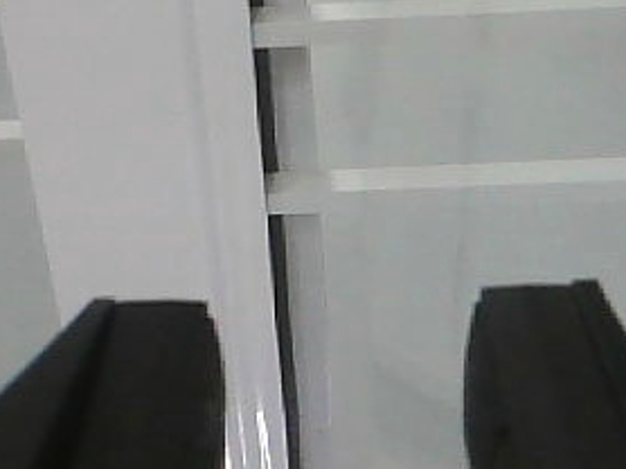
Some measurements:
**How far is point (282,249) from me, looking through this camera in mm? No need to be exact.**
Point (282,249) sits about 411 millimetres away.

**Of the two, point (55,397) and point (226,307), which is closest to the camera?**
Point (55,397) is nearer.

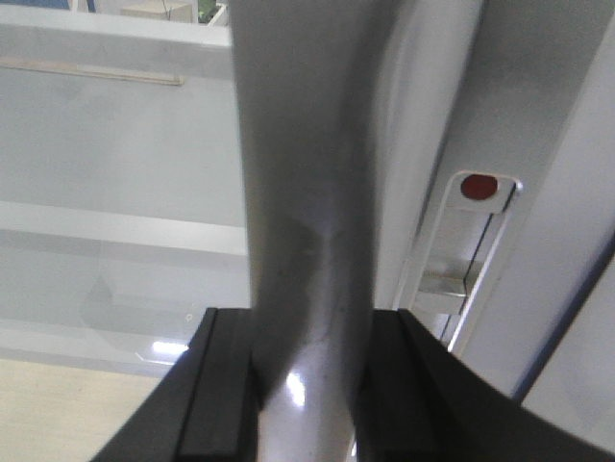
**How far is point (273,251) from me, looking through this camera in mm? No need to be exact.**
Point (273,251) sits about 71 millimetres away.

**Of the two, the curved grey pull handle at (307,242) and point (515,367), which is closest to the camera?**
The curved grey pull handle at (307,242) is nearer.

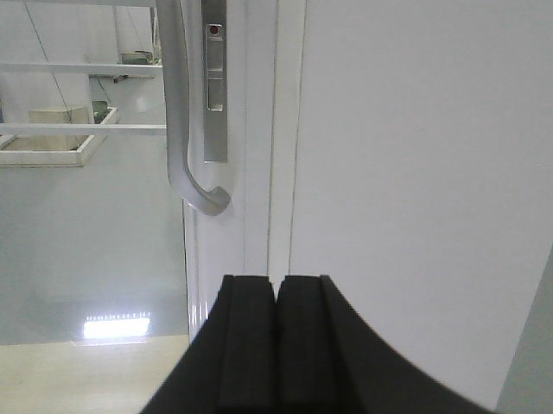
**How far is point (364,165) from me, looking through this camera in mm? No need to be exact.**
Point (364,165) sits about 545 millimetres away.

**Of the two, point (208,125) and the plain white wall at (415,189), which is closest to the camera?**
Point (208,125) is nearer.

